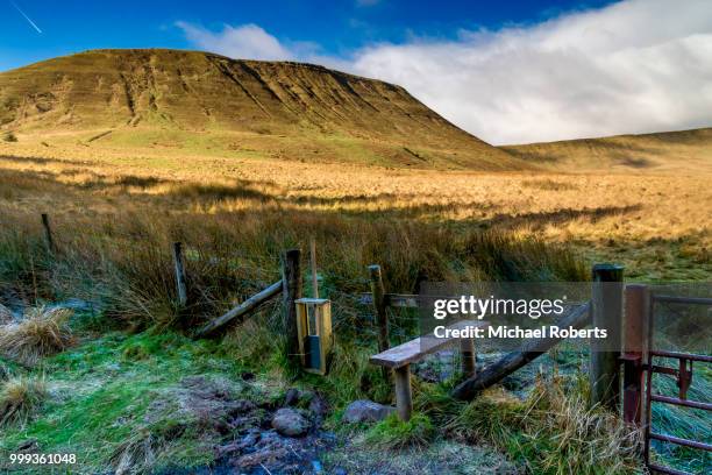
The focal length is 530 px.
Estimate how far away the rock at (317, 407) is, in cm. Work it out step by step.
Opposite edges: (318, 393), (318, 418)
True span ≈ 21.4 cm
Span in pixels = 418 - 393 = 25 px
Distance = focal length × true span / span in pixels = 530 × 21.4 / 25 = 453.7 cm
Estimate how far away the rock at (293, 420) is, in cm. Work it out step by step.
Opposite edges: (271, 422), (309, 422)
True span ≈ 31.8 cm
Span in pixels = 309 - 271 = 38 px
Distance = focal length × true span / span in pixels = 530 × 31.8 / 38 = 443.5 cm
